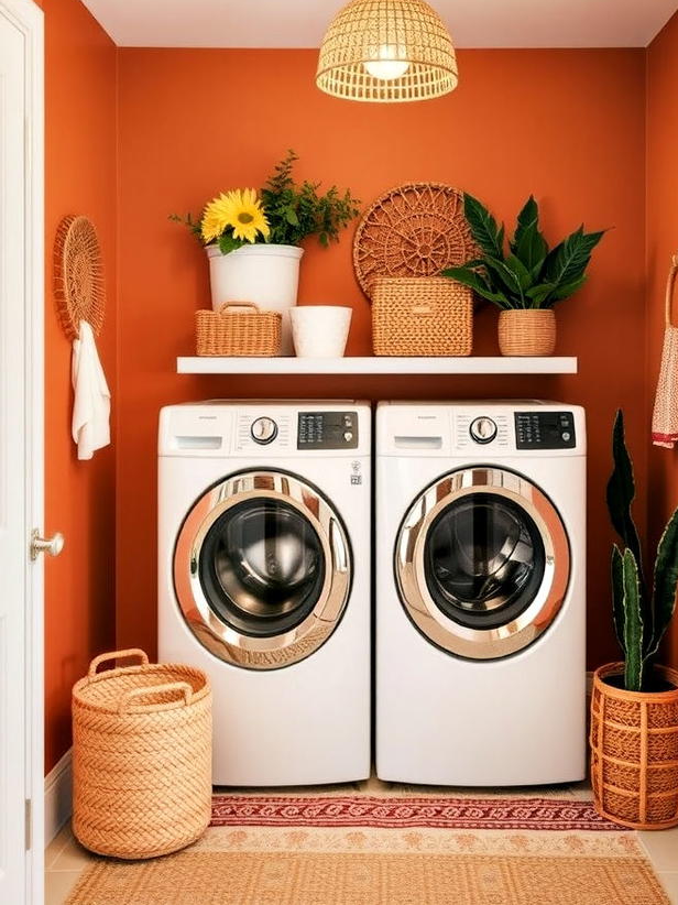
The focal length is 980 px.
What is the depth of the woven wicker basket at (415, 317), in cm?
322.3
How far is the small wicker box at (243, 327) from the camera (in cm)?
318.2
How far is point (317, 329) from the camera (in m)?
3.199
